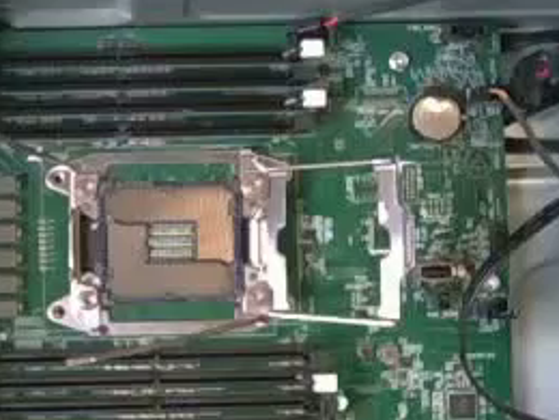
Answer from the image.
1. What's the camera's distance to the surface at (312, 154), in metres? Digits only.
0.364
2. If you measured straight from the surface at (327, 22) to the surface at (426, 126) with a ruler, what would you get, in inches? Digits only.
2.4
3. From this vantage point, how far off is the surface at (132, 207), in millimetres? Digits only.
351
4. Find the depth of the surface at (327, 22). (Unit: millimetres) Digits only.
351
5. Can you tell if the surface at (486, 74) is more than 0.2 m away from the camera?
yes
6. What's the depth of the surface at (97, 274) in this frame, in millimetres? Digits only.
348
